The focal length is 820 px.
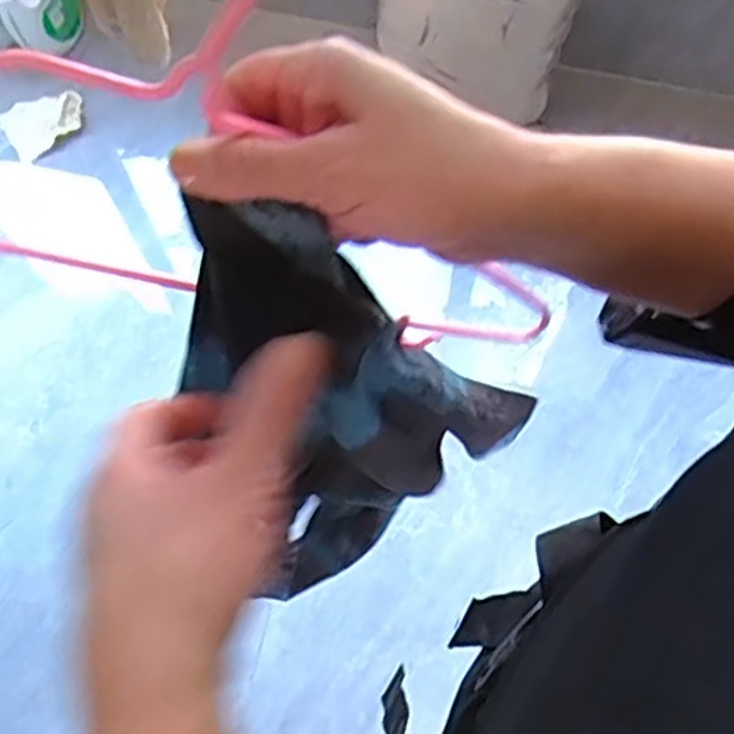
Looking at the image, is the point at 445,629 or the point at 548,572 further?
the point at 445,629

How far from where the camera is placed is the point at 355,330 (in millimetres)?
368

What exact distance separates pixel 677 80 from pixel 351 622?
1.194 m

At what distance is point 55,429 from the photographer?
1403 millimetres

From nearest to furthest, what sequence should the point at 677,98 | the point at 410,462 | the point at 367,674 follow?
the point at 410,462 < the point at 367,674 < the point at 677,98

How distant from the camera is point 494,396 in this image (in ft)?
1.921

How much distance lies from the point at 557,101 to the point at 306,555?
101.2cm

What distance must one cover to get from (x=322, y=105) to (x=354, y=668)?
1121 mm

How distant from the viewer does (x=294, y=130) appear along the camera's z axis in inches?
11.41

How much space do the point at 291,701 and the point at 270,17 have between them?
1203 mm

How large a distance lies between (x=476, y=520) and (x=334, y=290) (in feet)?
3.478

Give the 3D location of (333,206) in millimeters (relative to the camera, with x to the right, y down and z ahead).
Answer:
(-11, -54, 276)

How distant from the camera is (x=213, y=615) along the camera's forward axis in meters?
0.253

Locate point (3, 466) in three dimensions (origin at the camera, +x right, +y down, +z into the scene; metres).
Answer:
(-0.595, 0.163, 1.393)

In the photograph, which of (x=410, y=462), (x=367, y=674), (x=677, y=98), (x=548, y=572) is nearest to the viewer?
(x=548, y=572)

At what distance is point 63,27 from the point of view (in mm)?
1583

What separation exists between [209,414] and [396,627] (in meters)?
1.024

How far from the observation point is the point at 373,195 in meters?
0.270

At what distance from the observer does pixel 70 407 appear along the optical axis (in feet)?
4.633

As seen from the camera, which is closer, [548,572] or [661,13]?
[548,572]

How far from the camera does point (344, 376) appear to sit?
1.263 feet

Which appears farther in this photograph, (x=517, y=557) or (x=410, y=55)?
(x=410, y=55)

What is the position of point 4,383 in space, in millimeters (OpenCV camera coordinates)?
(-627, 29, 1469)
